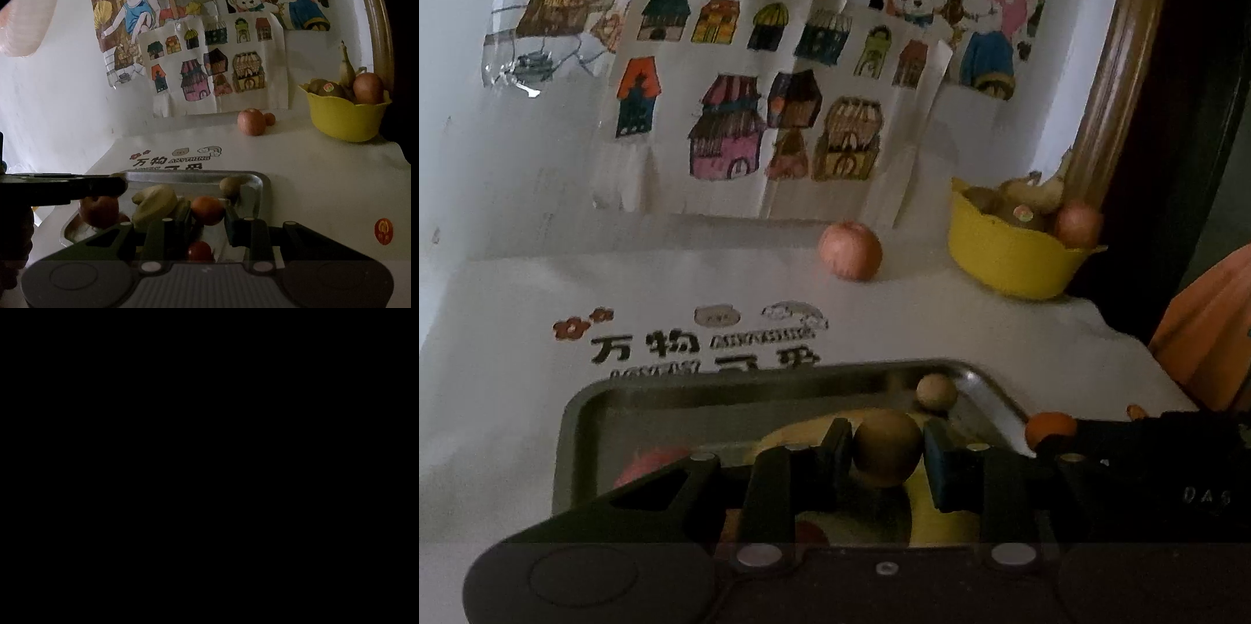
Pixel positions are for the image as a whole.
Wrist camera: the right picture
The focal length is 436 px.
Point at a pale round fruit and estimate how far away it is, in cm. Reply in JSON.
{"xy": [937, 390], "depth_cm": 30.8}
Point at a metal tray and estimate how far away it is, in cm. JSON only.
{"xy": [778, 390], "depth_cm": 28.2}
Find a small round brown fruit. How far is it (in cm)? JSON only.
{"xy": [888, 455], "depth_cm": 13.9}
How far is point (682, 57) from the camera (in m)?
0.32
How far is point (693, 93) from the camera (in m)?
0.35
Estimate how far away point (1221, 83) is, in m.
0.48
